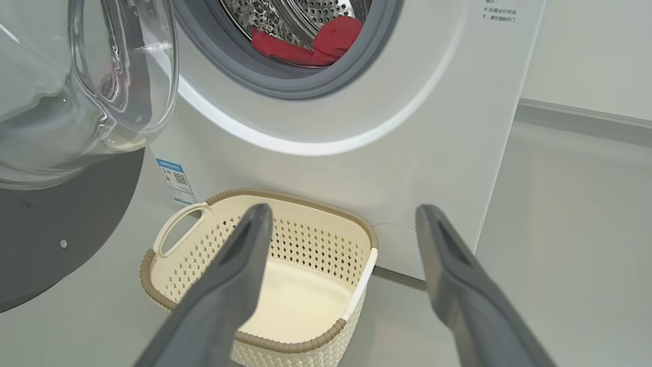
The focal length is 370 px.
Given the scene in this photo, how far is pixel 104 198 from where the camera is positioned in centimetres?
34.9

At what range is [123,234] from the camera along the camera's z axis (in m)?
0.687

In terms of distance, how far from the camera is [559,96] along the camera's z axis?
0.840 meters

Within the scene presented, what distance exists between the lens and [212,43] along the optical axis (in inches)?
18.51

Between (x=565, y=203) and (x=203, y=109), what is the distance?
2.205 ft

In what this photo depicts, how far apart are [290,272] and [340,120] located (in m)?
0.271

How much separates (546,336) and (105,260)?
2.314 ft

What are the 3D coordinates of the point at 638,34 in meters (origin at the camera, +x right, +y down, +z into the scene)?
(0.616, -0.295, 0.697)

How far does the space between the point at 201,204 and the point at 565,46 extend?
80.1cm

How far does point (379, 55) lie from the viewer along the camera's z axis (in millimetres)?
381

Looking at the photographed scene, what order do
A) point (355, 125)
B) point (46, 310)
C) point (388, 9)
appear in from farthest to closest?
1. point (46, 310)
2. point (355, 125)
3. point (388, 9)

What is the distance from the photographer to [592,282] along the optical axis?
0.559m

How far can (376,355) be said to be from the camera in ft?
1.589

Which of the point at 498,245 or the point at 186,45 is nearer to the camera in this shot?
the point at 186,45

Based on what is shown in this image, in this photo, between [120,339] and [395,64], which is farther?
[120,339]

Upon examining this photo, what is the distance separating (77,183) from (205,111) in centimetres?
23.3

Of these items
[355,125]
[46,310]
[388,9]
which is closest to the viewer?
[388,9]

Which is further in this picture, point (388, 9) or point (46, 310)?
point (46, 310)

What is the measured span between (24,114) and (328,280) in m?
0.443

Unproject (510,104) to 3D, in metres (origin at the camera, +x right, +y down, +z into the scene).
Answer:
(0.170, -0.073, 0.337)

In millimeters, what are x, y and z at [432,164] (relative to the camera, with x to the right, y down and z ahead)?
(119, -21, 413)

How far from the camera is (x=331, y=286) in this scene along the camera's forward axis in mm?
563

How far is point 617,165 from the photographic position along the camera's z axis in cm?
78.0
